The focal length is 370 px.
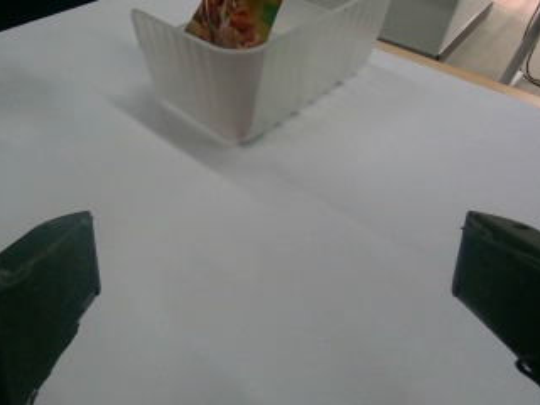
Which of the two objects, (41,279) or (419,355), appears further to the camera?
(419,355)

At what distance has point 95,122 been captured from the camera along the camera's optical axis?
335 mm

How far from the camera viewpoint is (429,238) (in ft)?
0.857

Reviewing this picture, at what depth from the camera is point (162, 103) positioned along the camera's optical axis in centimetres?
35.8

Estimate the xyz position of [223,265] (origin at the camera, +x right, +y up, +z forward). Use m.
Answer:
(-0.031, -0.042, 0.241)

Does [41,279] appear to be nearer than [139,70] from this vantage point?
Yes

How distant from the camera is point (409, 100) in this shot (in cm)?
37.7

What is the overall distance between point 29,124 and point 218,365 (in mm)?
288

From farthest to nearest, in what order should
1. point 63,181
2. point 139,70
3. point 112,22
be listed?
point 112,22 > point 139,70 > point 63,181

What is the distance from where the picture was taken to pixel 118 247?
0.246 meters

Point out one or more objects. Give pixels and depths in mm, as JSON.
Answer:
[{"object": "bag", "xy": [237, 17], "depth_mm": 280}, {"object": "bin", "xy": [257, 71], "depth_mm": 262}]

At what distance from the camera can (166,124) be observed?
337mm

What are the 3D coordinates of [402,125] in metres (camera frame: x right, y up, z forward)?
(0.121, 0.071, 0.348)

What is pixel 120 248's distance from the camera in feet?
0.806

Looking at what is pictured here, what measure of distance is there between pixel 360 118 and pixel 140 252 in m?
0.233

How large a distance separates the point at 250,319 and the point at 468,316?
0.424ft

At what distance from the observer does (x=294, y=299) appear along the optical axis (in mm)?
229

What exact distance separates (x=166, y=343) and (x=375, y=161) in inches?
8.48
